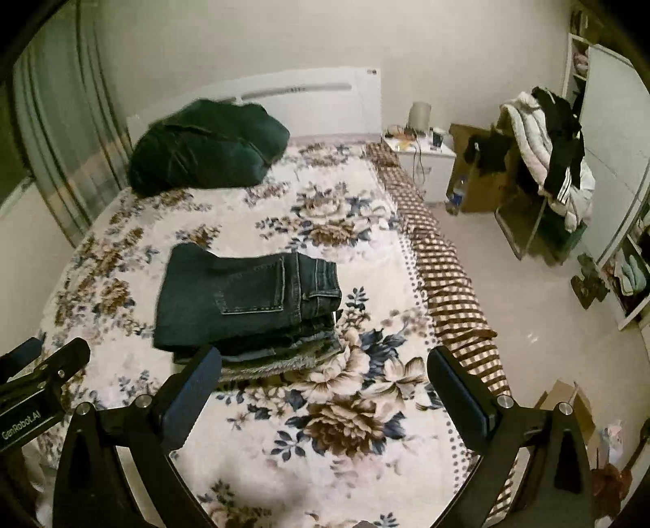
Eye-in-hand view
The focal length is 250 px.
Can you tell how far the nightstand is from the camera? Use inches.

52.8

